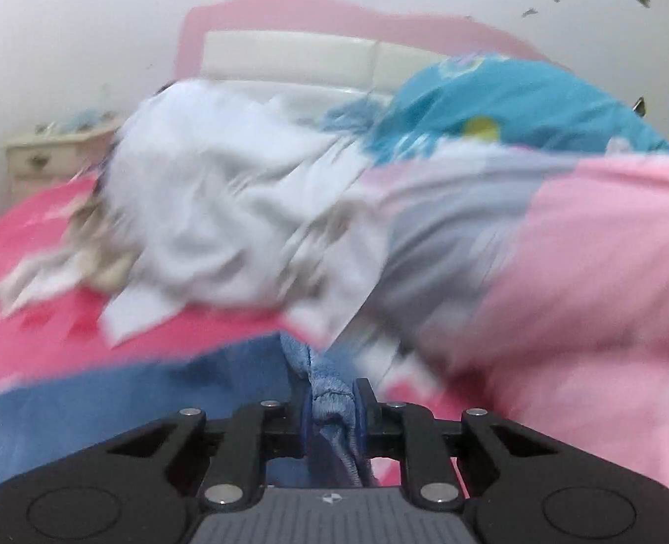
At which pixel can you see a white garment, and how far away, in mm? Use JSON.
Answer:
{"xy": [216, 217], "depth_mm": 399}

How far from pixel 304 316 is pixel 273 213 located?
4.91 inches

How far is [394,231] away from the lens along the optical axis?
339mm

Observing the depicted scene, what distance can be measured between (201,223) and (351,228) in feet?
0.560

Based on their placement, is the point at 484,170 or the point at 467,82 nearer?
the point at 484,170

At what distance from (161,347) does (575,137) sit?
0.547m

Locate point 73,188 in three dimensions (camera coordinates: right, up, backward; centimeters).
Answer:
(-61.8, 21.3, -70.5)

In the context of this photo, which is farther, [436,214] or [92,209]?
[92,209]

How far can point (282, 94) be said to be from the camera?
1.147 meters

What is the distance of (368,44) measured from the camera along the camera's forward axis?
3.458ft

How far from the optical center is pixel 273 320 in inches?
16.80

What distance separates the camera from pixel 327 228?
0.393m

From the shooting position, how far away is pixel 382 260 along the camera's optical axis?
0.345m

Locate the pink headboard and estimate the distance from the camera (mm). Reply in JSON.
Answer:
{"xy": [335, 54], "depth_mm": 1081}

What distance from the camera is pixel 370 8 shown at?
1.025 metres

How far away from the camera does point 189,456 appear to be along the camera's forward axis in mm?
67

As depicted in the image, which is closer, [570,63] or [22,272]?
[22,272]

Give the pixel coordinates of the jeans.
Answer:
(330, 380)

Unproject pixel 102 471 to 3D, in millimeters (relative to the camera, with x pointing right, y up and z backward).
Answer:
(-44, -36, -51)

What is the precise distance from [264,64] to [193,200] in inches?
38.01
